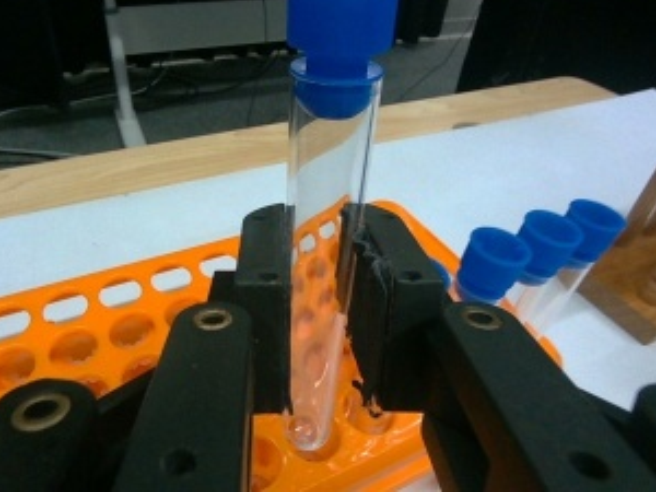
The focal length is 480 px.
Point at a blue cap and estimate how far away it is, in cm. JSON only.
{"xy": [552, 235], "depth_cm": 13.6}
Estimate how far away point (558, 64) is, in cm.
119.3
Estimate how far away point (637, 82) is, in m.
1.014
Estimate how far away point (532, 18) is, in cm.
123.7
